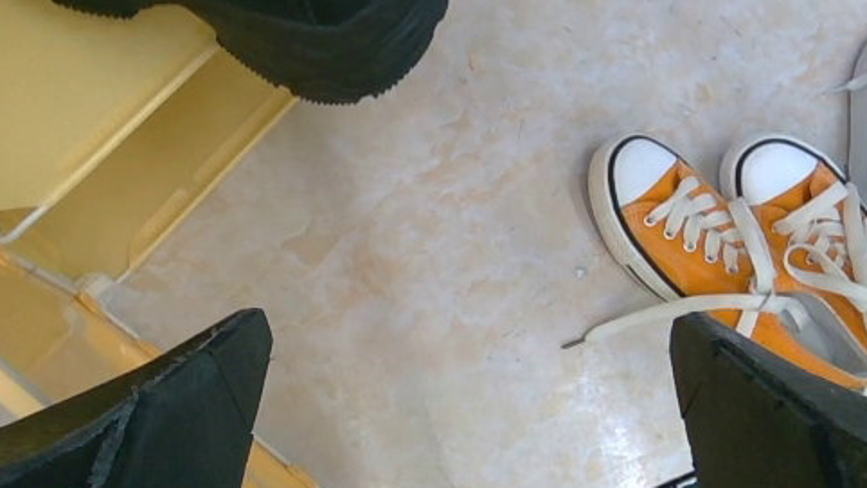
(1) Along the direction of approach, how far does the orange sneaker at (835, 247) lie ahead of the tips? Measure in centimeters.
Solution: 23.8
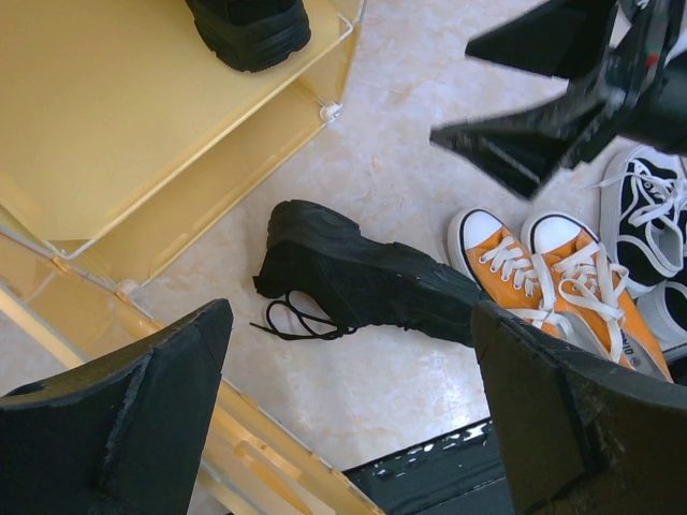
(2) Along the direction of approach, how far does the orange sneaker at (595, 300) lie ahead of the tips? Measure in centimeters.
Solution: 18.7
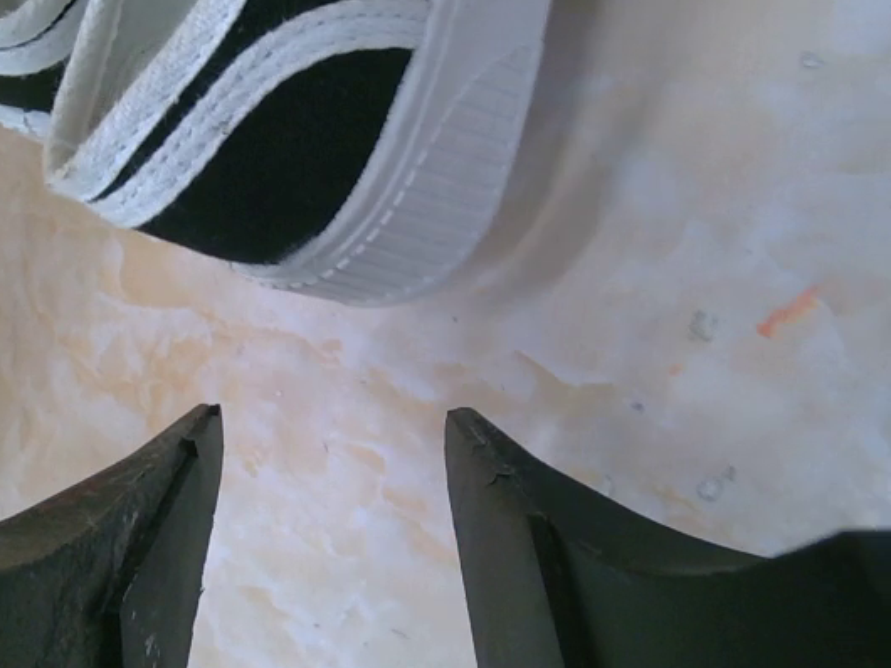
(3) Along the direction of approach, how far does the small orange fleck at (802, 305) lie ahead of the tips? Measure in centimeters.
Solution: 1.7
